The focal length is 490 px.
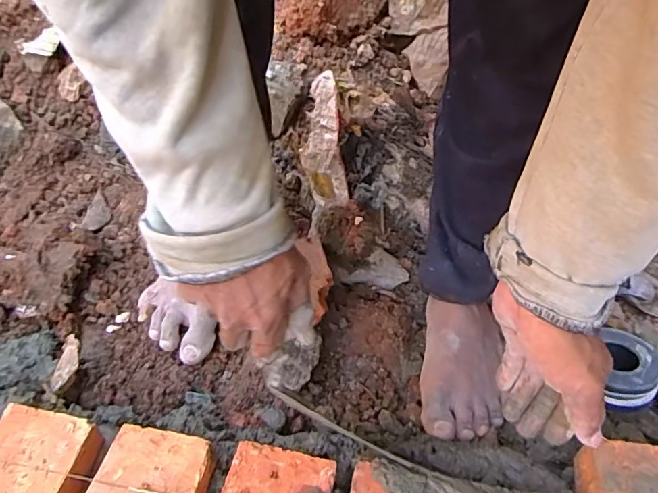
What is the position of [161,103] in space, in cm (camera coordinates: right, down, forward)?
(-9.8, -8.3, 28.7)

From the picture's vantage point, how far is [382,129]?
703 mm

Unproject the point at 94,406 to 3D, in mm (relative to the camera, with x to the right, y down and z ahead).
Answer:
(-230, 158, 483)

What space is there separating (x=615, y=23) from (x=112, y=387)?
0.513 metres

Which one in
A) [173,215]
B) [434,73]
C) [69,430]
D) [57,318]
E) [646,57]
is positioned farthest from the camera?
[434,73]

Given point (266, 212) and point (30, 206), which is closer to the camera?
point (266, 212)

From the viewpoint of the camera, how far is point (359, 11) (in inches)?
30.44

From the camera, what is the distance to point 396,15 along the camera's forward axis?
0.805 meters

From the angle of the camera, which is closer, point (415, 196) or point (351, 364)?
point (351, 364)

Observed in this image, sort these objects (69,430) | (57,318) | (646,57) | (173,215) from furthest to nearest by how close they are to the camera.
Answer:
(57,318)
(69,430)
(173,215)
(646,57)

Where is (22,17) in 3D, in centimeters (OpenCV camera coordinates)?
(-48.4, -36.2, 77.7)

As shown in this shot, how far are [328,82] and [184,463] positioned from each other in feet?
1.600

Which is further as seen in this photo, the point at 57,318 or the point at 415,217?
the point at 415,217

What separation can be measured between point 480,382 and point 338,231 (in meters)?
0.235

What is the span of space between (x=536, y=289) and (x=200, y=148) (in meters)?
0.228

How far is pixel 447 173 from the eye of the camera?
20.25 inches

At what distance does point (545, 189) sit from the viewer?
288mm

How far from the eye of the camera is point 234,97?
0.302 meters

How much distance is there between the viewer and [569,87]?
10.28 inches

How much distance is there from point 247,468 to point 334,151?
1.330 ft

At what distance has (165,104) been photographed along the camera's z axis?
287 mm

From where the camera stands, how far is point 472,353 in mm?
529
